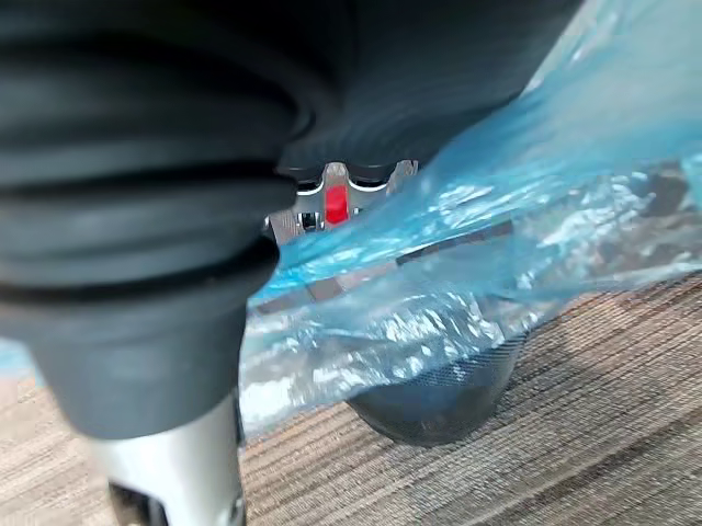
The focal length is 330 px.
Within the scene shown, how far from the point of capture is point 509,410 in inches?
15.60

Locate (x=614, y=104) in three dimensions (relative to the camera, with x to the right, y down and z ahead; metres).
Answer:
(0.085, -0.053, 0.101)

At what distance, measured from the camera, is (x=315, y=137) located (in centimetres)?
7.2

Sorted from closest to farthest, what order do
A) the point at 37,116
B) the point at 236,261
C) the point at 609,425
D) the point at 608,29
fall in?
the point at 37,116
the point at 236,261
the point at 608,29
the point at 609,425

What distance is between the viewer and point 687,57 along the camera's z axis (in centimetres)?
9.7

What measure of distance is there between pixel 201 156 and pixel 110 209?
1.4 cm

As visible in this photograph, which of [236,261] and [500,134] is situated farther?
[500,134]

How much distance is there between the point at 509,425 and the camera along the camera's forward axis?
1.282ft

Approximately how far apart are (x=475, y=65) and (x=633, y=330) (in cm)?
47.5

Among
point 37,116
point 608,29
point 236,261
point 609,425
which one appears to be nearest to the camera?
point 37,116

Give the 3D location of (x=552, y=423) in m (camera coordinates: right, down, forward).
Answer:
(0.245, 0.171, 0.382)

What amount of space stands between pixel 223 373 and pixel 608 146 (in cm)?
13.3

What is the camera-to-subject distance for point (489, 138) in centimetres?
9.5

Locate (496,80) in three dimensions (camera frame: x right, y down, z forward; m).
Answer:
(0.033, -0.042, 0.071)

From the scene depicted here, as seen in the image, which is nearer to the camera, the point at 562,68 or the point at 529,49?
the point at 529,49

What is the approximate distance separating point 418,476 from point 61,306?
433mm

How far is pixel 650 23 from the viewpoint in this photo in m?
0.092

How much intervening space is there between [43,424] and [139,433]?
2.187 ft

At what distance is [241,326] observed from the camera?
7.4 cm

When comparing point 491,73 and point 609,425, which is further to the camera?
point 609,425

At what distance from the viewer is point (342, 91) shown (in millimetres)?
59

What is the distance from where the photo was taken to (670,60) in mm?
97
